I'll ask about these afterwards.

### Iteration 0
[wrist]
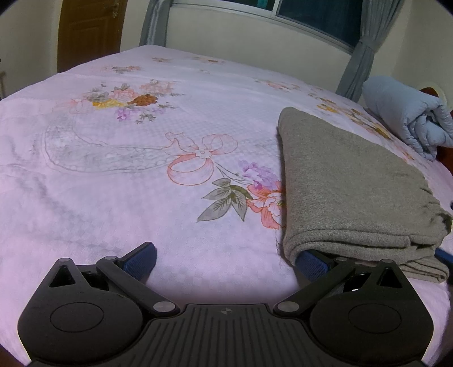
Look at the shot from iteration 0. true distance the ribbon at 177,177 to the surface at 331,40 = 76.2 inches
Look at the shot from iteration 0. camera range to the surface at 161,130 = 10.7 inches

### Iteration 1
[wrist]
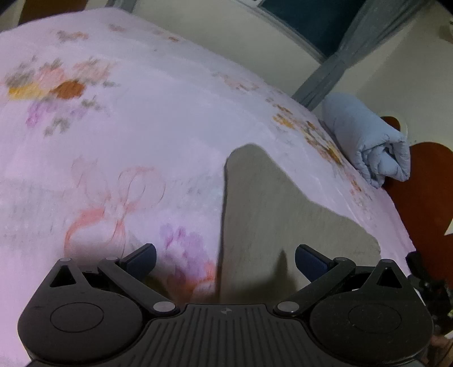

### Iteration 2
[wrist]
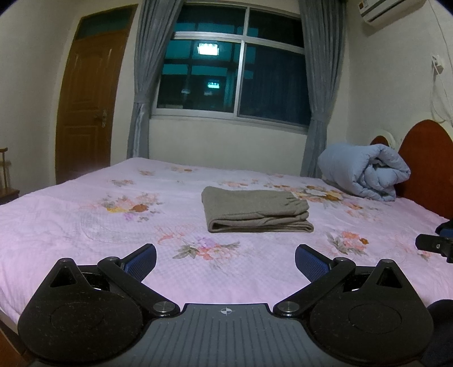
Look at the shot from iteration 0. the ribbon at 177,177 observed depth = 7.9 inches
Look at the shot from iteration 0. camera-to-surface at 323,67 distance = 55.8 inches
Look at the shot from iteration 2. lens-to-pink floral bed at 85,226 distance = 16.3 inches
